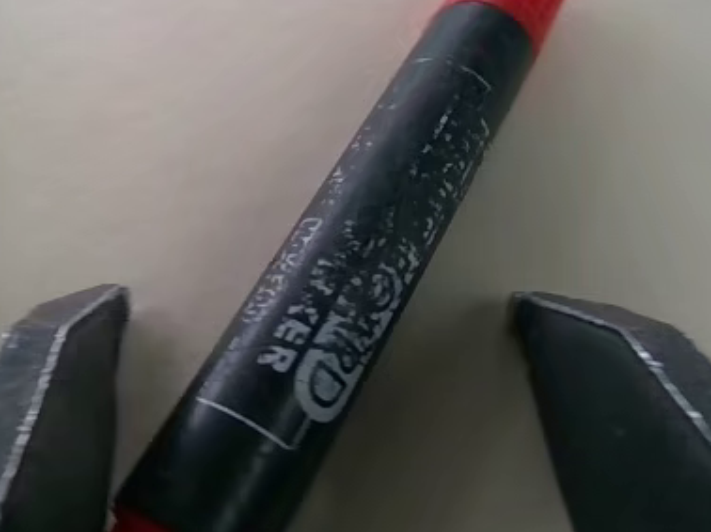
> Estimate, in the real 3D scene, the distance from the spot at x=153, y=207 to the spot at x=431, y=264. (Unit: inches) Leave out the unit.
1.7
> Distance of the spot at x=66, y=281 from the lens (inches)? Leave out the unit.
4.0
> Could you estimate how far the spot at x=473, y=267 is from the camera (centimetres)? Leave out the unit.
11.6
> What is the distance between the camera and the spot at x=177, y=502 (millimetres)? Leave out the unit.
79
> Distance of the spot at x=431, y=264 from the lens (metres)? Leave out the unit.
0.115
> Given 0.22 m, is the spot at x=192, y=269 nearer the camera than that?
yes
